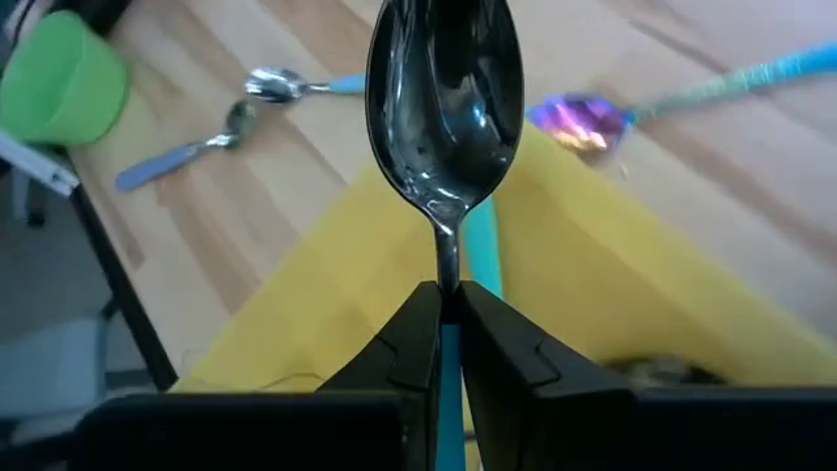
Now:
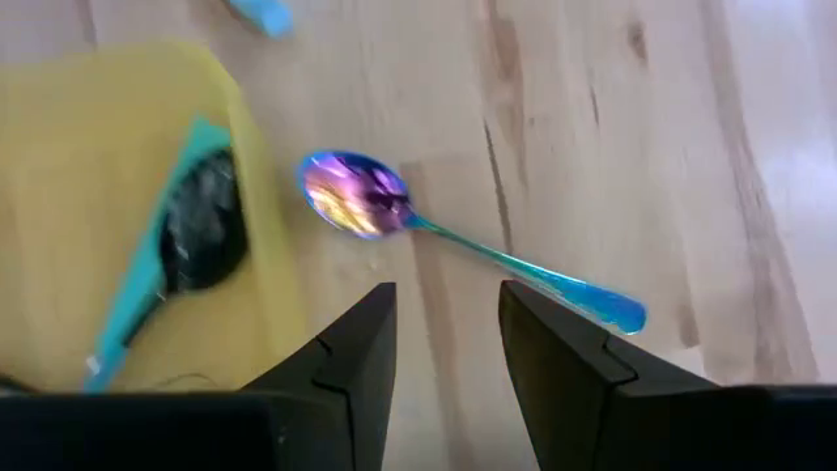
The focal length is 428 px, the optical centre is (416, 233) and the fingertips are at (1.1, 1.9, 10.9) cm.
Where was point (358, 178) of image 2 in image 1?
[580, 114]
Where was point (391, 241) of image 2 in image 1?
[626, 142]
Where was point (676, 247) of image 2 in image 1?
out of view
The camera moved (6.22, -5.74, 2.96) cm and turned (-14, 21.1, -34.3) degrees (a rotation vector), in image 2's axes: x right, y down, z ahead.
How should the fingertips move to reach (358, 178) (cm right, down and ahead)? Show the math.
Match in image 1: (580, 114)
Lens distortion: small
With the camera's turn undone = (580, 114) rotated by (14, -21.1, 34.3) degrees = (495, 84)
Disparity in x = 495 − 358 = 137 px
Pixels from centre = 495 − 416 = 79 px
Depth = (focal length × move right − pixels from centre × move ahead) ÷ disparity = (428 × 6.22 − 79 × 2.96) ÷ 137 = (2662.16 − 233.84) ÷ 137 = 2428.32 ÷ 137 = 17.7 cm
Right of the camera = (x − centre x) × depth ÷ focal length = (358 − 416) × 17.7 ÷ 428 = -2.4 cm
Down from the camera = (y − centre y) × depth ÷ focal length = (178 − 233) × 17.7 ÷ 428 = -2.3 cm
Offset = (right, down, depth) − fingertips = (-2.4, -2.3, 17.7) − (1.1, 1.9, 10.9) = (-3.5, -4.2, 6.8) cm
Would closing now pinch that exact spot? no
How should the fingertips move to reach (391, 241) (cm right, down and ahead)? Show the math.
Match in image 1: (626, 142)
Lens distortion: small
With the camera's turn undone = (626, 142) rotated by (14, -21.1, 34.3) degrees = (509, 133)
Disparity in x = 509 − 391 = 118 px
Pixels from centre = 509 − 416 = 93 px
Depth = (focal length × move right − pixels from centre × move ahead) ÷ disparity = (428 × 6.22 − 93 × 2.96) ÷ 118 = (2662.16 − 275.28) ÷ 118 = 2386.88 ÷ 118 = 20.2 cm
Right of the camera = (x − centre x) × depth ÷ focal length = (391 − 416) × 20.2 ÷ 428 = -1.2 cm
Down from the camera = (y − centre y) × depth ÷ focal length = (241 − 233) × 20.2 ÷ 428 = 0.4 cm
Offset = (right, down, depth) − fingertips = (-1.2, 0.4, 20.2) − (1.1, 1.9, 10.9) = (-2.3, -1.5, 9.3) cm
Would closing now pinch that exact spot? no
